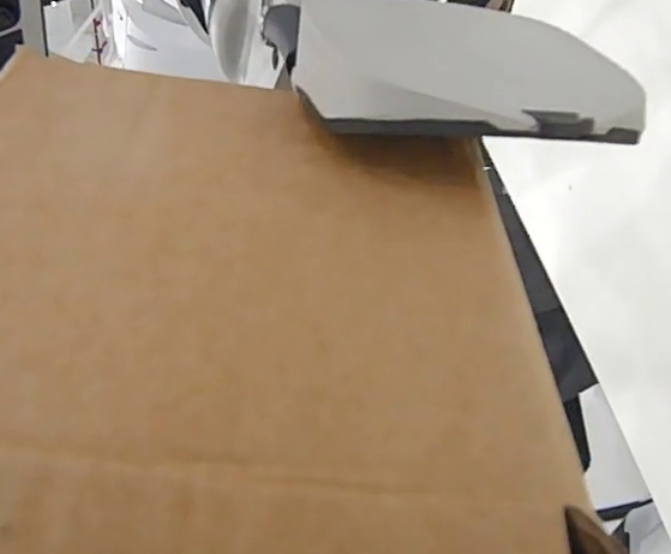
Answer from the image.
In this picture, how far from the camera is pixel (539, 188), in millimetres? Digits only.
466
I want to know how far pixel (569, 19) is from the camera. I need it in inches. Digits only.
16.1
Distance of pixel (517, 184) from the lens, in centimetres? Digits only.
50.2
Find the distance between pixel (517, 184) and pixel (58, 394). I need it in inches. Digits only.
19.3
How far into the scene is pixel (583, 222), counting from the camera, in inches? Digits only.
15.8
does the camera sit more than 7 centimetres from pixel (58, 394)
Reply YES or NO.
NO
